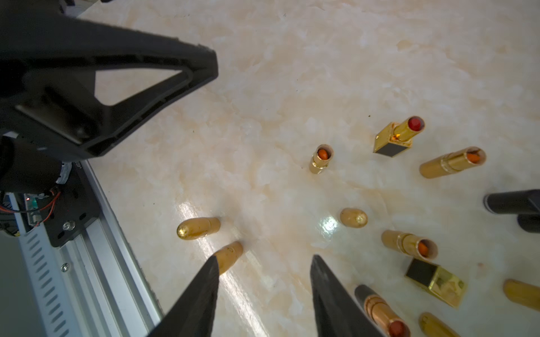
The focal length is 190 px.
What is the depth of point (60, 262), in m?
0.251
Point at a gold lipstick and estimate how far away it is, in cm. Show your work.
Location: (394, 138)
Edges: (373, 149), (424, 122)
Size in pixels = √((424 − 373)² + (149 − 122)²) = 58 px
True size ≈ 5.8 cm
Depth = focal length × true size / size in pixels = 190 × 5.8 / 58 = 19.0 cm
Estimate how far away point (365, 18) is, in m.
0.284
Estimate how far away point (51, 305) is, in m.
0.238
